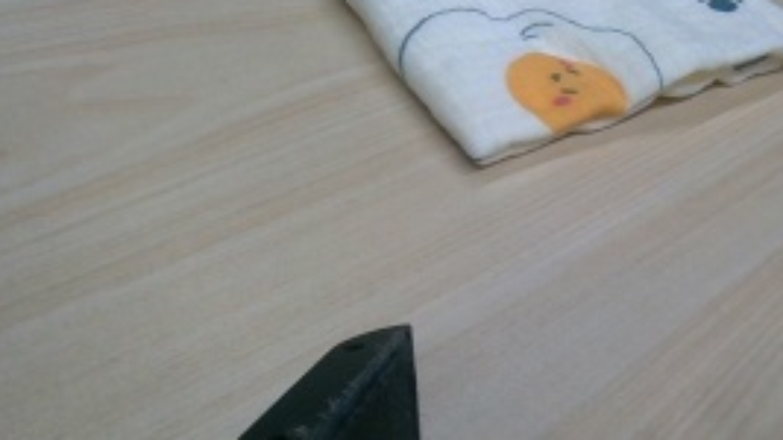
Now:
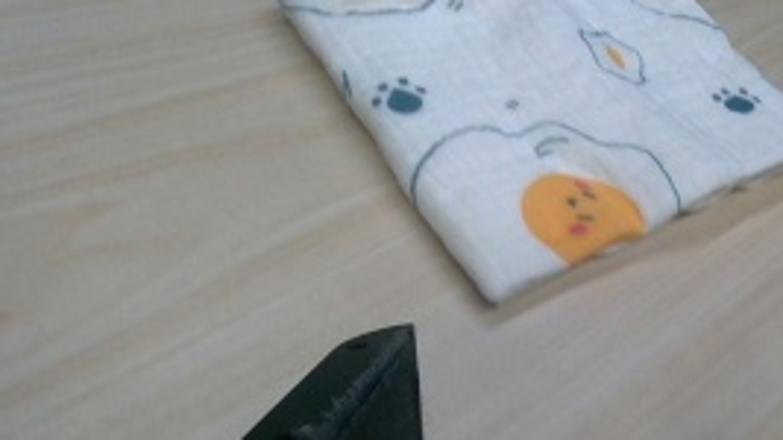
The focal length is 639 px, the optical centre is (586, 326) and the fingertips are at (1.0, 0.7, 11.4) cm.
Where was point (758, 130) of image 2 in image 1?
[740, 25]
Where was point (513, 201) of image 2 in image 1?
[497, 72]
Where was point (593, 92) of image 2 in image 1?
out of view
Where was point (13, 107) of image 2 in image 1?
out of view
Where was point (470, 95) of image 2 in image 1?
out of view
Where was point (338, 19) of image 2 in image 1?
out of view
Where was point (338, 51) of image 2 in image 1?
out of view
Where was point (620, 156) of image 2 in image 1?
[603, 39]
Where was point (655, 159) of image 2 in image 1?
[637, 41]
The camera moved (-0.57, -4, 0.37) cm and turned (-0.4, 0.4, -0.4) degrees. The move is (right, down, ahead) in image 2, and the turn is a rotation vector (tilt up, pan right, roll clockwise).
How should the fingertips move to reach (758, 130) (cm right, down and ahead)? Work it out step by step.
In image 1: (740, 25)
Lens distortion: small
Without the rotation = (740, 25) rotated by (0.4, -0.4, 0.4) degrees = (738, 21)
Shift in y = 21 - 130 = -109 px
Pixels from centre = 21 - 326 = -305 px
Depth = (focal length × move down - pixels from centre × move ahead) / shift = (639 × (-4) - (-305) × 0.37) / (-109) = (-2556 - (-112.85)) / (-109) = -2443.15 / (-109) = 22.4 cm
Right of the camera = (x - centre x) × depth / focal length = (758 - 586) × 22.4 / 639 = 6.0 cm
Down from the camera = (y - centre y) × depth / focal length = (130 - 326) × 22.4 / 639 = -6.9 cm
From the fingertips = (right, down, depth) - fingertips = (6.0, -6.9, 22.4) - (1.0, 0.7, 11.4) = (5.0, -7.6, 11.0) cm
Would closing now pinch that exact spot? no
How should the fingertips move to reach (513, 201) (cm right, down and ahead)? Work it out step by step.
In image 1: (497, 72)
Lens distortion: small
Without the rotation = (497, 72) rotated by (0.4, -0.4, 0.4) degrees = (494, 66)
Shift in y = 66 - 201 = -135 px
Pixels from centre = 66 - 326 = -260 px
Depth = (focal length × move down - pixels from centre × move ahead) / shift = (639 × (-4) - (-260) × 0.37) / (-135) = (-2556 - (-96.2)) / (-135) = -2459.8 / (-135) = 18.2 cm
Right of the camera = (x - centre x) × depth / focal length = (513 - 586) × 18.2 / 639 = -2.1 cm
Down from the camera = (y - centre y) × depth / focal length = (201 - 326) × 18.2 / 639 = -3.6 cm
From the fingertips = (right, down, depth) - fingertips = (-2.1, -3.6, 18.2) - (1.0, 0.7, 11.4) = (-3.1, -4.3, 6.8) cm
Would closing now pinch that exact spot? no
